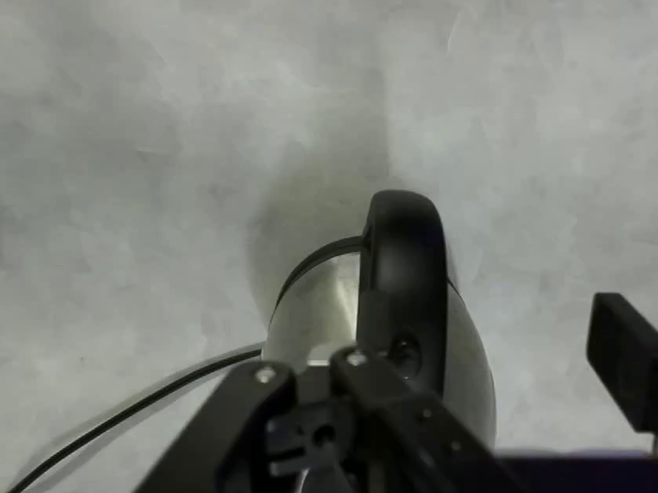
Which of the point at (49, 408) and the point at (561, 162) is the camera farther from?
the point at (49, 408)
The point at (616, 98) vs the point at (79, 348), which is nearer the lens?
the point at (616, 98)
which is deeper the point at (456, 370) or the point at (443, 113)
the point at (443, 113)
